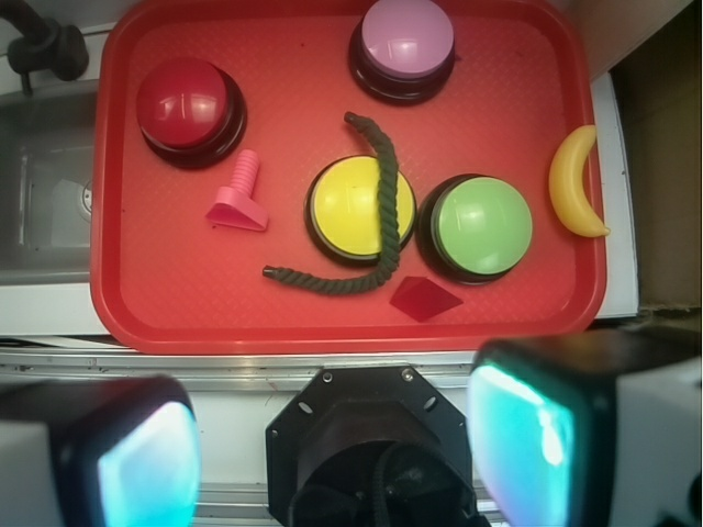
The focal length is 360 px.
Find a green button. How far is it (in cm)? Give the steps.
Position in the image: (483, 225)
Edge pixels: (435, 225), (532, 225)
Span in pixels = 532 − 435 = 97 px
Actual span ≈ 7.3 cm
Distance from the camera = focal length × actual span ÷ span in pixels = 360 × 7.3 ÷ 97 = 27.1 cm
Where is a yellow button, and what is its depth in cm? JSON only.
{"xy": [361, 204], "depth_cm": 25.4}
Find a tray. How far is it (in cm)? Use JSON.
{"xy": [144, 318], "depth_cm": 28.5}
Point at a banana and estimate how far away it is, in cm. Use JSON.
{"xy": [577, 182], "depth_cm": 28.6}
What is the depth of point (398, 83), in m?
0.28
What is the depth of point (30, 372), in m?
0.28
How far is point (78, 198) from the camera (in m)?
0.30
